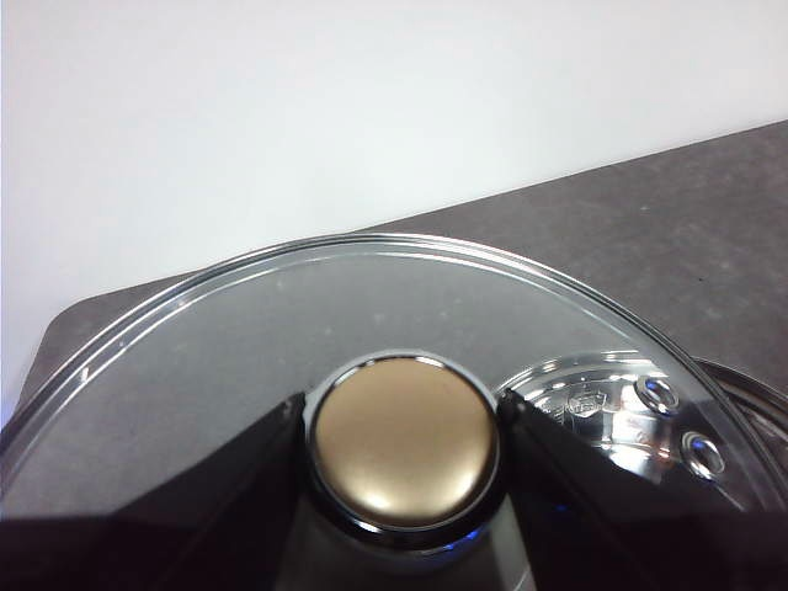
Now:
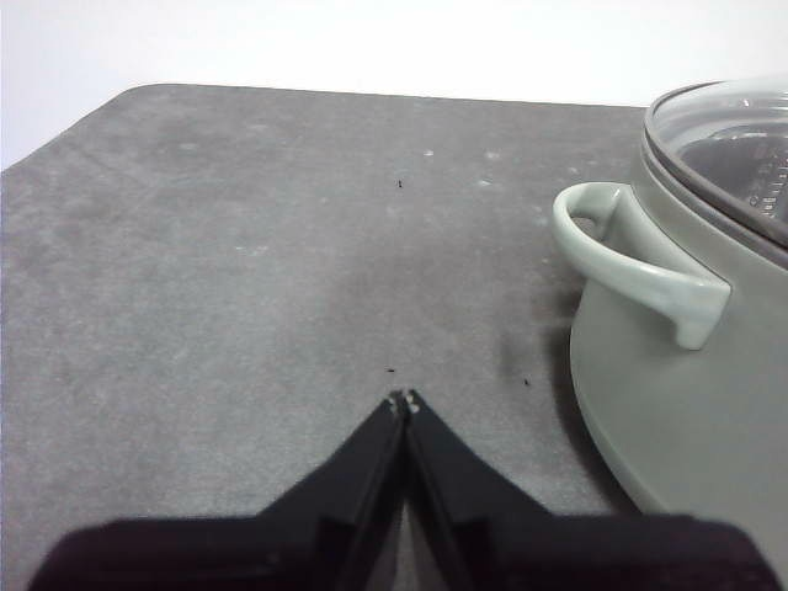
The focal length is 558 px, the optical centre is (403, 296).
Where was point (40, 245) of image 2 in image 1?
hidden
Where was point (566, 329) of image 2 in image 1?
hidden
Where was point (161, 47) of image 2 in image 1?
[72, 280]
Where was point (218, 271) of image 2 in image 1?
hidden
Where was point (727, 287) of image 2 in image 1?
out of view
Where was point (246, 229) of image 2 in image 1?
hidden
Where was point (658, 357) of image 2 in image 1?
out of view
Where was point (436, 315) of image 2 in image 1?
hidden
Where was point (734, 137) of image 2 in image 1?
hidden
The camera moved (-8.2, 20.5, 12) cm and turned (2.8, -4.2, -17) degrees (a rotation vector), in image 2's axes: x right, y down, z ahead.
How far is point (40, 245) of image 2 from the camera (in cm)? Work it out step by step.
In image 1: hidden, so can't triangulate
Estimated depth: about 39.0 cm
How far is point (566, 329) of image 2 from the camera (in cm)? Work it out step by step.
In image 1: hidden, so can't triangulate
Estimated depth: about 34.5 cm
